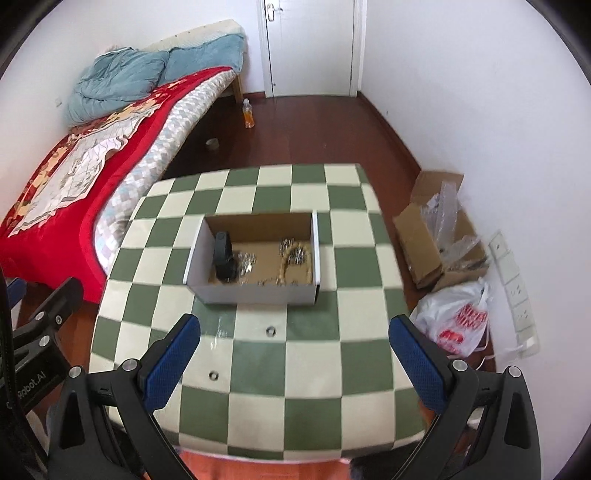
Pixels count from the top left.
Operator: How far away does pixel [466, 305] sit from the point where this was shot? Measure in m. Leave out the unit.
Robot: 0.540
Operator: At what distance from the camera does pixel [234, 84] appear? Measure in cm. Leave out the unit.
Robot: 170.1
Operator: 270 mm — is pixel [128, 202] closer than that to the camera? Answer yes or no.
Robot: no
